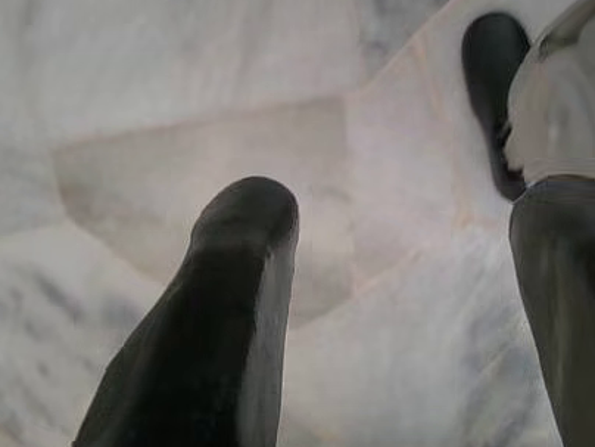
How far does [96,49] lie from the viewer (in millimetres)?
625

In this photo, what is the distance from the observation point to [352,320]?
2.147 ft

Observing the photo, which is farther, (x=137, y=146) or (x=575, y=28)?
(x=137, y=146)

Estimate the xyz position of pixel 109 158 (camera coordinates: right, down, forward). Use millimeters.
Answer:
(-201, -70, 660)

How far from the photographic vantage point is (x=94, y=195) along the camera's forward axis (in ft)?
2.221

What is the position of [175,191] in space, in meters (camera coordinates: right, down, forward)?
(-0.130, -0.035, 0.658)

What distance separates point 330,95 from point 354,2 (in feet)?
0.306

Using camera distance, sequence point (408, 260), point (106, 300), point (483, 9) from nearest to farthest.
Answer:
1. point (483, 9)
2. point (408, 260)
3. point (106, 300)

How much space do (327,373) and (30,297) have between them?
36.2 cm

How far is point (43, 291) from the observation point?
0.730 m

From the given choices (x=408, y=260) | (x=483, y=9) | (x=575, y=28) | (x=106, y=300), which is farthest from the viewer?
(x=106, y=300)

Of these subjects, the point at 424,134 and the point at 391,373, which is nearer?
the point at 424,134

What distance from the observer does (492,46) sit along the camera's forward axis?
1.719ft

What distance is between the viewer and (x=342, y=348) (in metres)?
0.668

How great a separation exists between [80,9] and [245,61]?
0.179 meters

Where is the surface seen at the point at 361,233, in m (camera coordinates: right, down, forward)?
(0.069, 0.011, 0.625)

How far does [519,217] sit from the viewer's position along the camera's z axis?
0.101m

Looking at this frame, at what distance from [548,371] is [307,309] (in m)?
0.574

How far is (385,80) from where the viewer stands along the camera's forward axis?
576 millimetres

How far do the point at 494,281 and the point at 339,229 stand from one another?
0.172 meters

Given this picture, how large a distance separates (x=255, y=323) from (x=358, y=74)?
1.769ft

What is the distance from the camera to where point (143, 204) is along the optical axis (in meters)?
0.669

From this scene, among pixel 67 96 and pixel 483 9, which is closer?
pixel 483 9
